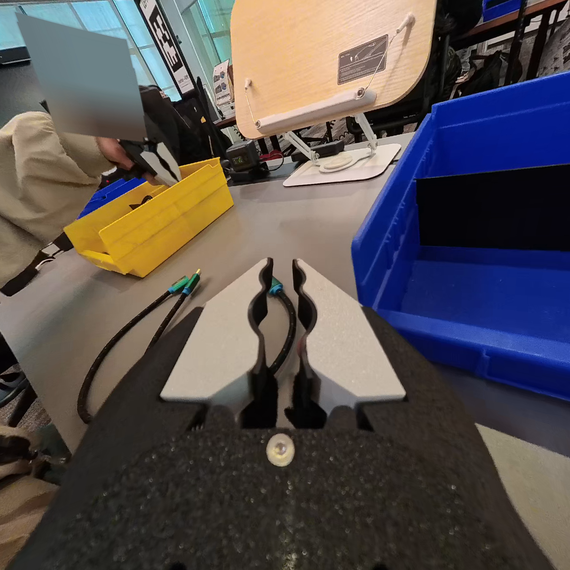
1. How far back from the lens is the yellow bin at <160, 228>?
43.4 cm
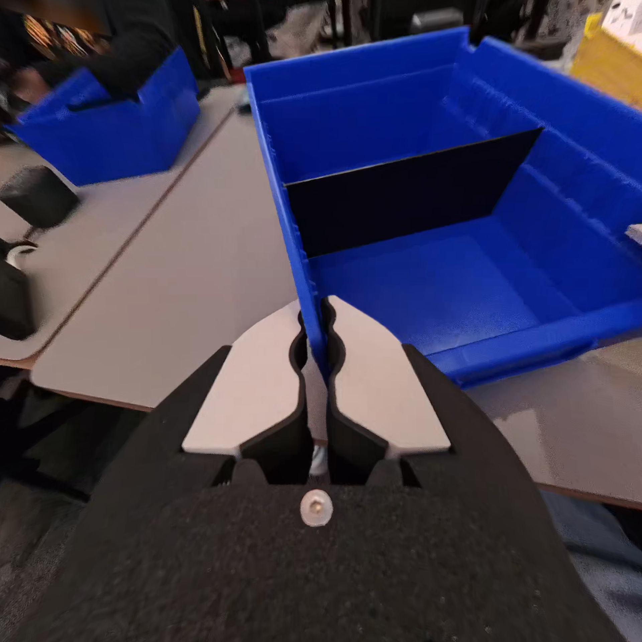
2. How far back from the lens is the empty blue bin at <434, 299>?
22.3 cm
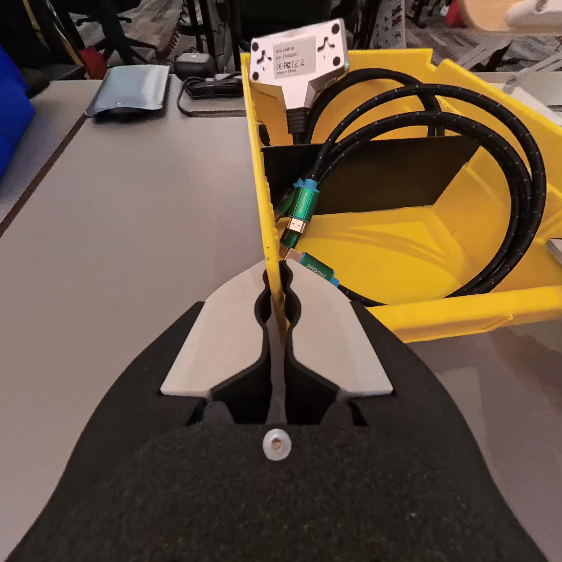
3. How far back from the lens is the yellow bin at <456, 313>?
14.2 cm
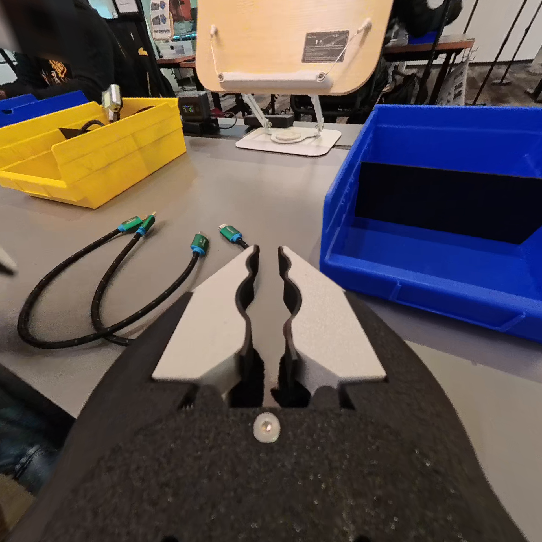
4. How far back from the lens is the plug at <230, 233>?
29.9 cm
